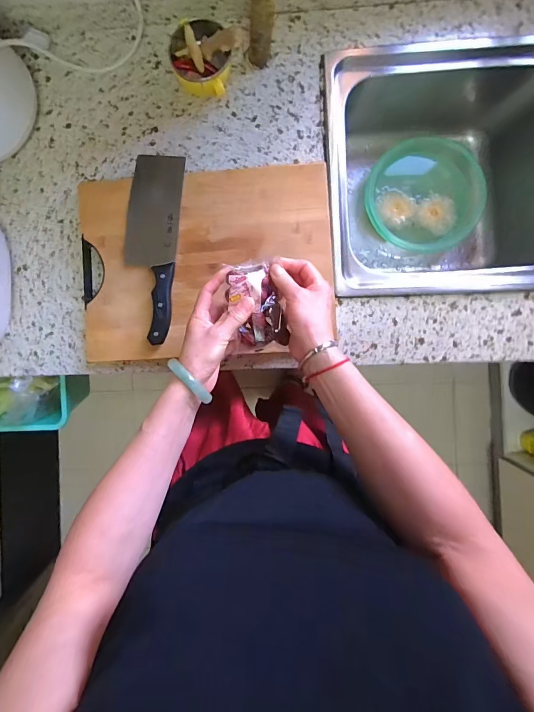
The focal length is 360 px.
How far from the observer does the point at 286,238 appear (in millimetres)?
547

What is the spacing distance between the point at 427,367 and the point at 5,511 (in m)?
1.695

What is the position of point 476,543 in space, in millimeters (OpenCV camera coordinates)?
(167, 147, 334)

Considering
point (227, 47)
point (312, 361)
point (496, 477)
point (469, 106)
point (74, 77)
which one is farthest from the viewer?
point (496, 477)

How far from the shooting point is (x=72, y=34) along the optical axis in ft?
1.697

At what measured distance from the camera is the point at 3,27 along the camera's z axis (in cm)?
49.8

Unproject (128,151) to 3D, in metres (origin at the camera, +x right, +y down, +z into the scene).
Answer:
(-0.235, -0.345, 0.547)

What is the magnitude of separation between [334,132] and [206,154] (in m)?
0.212

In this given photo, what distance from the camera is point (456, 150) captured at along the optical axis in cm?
70.1

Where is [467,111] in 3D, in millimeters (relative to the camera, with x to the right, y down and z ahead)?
(394, -491, 706)

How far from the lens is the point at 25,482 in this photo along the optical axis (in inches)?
54.72

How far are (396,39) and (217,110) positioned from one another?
1.018 ft

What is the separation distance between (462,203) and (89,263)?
0.726 meters

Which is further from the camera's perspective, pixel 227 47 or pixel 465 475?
pixel 465 475

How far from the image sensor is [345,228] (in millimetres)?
584

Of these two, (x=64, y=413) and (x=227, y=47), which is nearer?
(x=227, y=47)

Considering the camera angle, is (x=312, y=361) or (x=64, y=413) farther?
(x=64, y=413)

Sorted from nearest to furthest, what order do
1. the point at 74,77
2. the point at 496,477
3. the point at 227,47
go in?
1. the point at 227,47
2. the point at 74,77
3. the point at 496,477

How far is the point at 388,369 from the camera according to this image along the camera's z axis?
1.541 meters

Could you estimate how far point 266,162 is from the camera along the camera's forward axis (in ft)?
1.848

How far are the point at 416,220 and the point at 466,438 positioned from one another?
94.9 cm

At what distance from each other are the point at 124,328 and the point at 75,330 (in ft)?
0.314

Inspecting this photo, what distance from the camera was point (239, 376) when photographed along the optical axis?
1.269m
